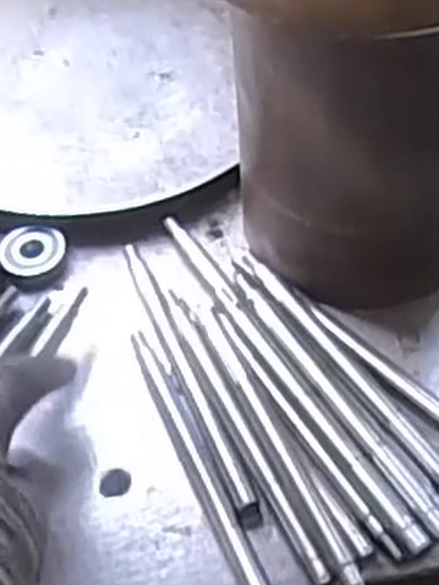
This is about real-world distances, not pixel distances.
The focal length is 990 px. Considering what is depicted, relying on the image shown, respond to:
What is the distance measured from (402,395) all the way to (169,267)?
143 millimetres

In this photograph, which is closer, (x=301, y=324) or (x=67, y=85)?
(x=301, y=324)

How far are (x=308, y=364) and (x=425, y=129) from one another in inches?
4.99

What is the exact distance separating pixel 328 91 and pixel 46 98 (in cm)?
25.2

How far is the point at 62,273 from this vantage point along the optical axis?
0.550 meters

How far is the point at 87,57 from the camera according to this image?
0.630m

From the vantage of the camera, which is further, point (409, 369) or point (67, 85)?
point (67, 85)

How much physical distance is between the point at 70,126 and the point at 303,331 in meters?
0.202

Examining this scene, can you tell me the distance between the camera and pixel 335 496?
452 millimetres

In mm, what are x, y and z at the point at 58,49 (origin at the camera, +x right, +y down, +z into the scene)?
(-104, -156, 637)

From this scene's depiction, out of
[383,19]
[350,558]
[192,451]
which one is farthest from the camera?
[192,451]

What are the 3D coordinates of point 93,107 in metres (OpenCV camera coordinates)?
(-0.077, -0.112, 0.602)

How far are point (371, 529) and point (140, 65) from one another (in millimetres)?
325

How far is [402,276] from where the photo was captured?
515 mm

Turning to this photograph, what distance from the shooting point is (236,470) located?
465 millimetres

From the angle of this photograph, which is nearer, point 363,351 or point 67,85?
point 363,351

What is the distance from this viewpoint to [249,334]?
0.498 m

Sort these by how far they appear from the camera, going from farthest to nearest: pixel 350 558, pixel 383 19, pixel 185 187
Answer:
1. pixel 185 187
2. pixel 350 558
3. pixel 383 19

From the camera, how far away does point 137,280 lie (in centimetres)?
53.7

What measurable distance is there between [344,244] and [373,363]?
0.061m

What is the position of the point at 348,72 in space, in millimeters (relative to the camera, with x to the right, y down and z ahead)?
(53, -90, 398)

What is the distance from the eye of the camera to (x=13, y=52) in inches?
25.08

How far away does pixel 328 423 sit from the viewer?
1.531ft
